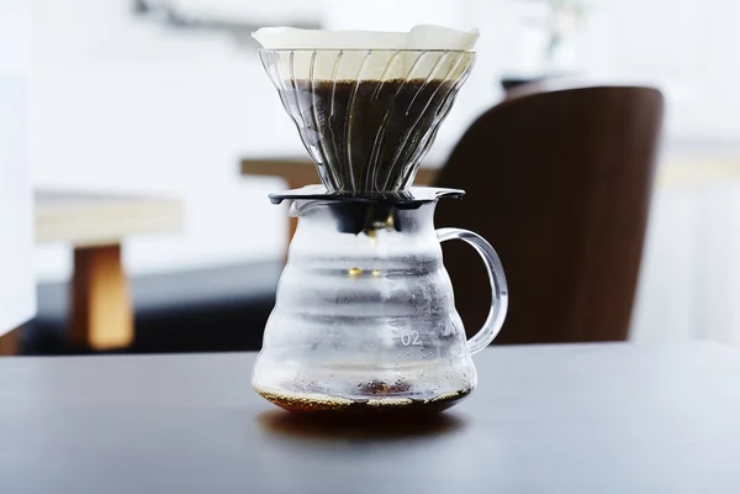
In camera coordinates, the white paper filter has a depth of one hundred two centimetres.
The camera is separated from the carafe handle by one hundred ten centimetres.
The depth of pixel [292, 61] is one hundred four centimetres.
The camera is separated from the glass rim by one hundred one centimetres.
In the real scene, the carafe handle at [495, 285] and the white paper filter at [368, 53] are separated by seventeen centimetres, point to point.
The distance between the lens and the glass pour-over dripper is one hundred four centimetres.
Looking through the camera, pixel [432, 325] is about one hundred four centimetres away.
The 3D distance between the glass pour-over dripper at [366, 109] and the glass rim at [361, 51] comes to four centimetres.
